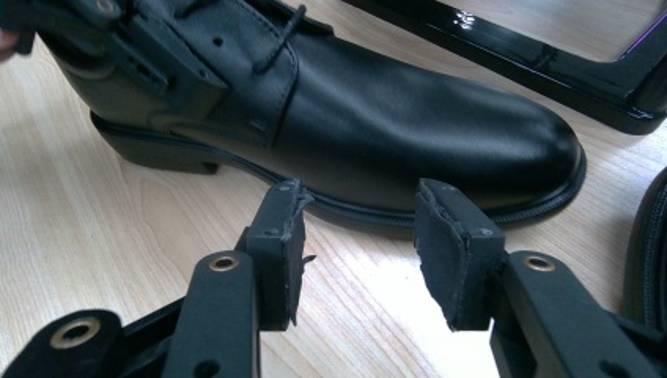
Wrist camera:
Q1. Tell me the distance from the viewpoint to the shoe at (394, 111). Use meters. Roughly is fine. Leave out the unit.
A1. 0.15

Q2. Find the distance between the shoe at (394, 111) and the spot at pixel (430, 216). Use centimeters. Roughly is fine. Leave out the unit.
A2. 7

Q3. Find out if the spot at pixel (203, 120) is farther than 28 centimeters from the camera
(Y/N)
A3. N

